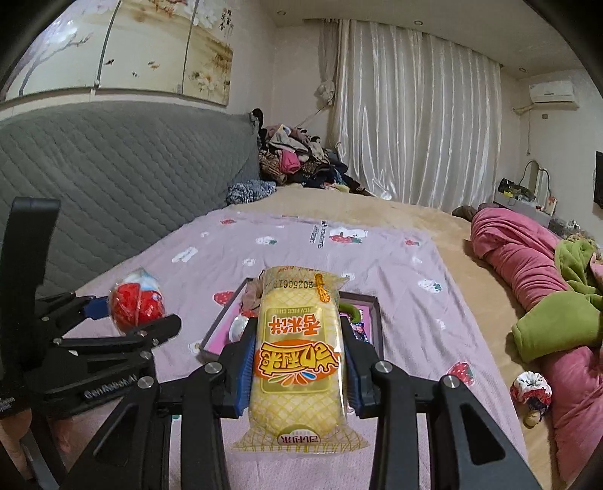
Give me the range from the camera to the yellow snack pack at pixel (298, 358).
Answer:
around 8.8 centimetres
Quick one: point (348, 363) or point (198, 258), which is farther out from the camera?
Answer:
point (198, 258)
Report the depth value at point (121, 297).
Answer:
around 13.2 centimetres
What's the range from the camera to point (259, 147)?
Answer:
around 170.3 centimetres
